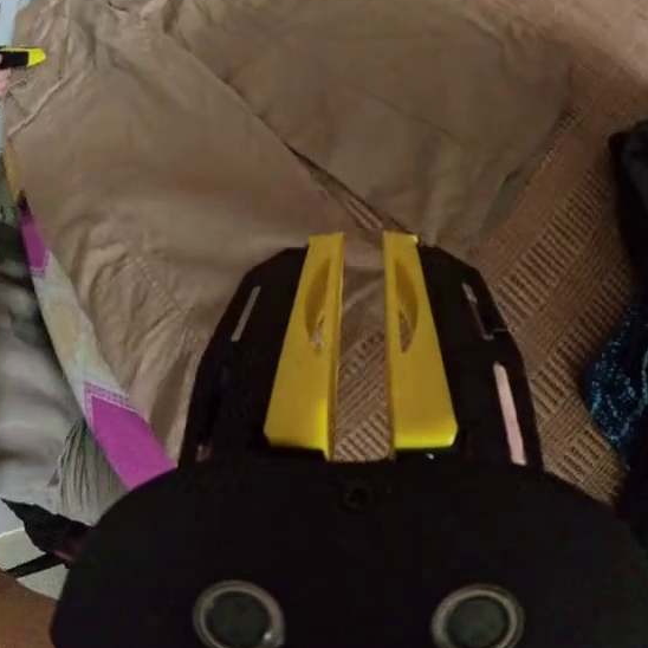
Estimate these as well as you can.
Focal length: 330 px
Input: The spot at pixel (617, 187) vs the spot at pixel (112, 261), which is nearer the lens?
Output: spot at pixel (617, 187)
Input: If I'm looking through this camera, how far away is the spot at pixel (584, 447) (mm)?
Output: 261
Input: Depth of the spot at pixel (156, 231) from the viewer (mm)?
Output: 364
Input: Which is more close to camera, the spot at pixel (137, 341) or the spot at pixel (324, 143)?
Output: spot at pixel (324, 143)
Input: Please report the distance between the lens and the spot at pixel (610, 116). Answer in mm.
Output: 239
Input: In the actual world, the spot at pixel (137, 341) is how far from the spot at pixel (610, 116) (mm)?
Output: 623
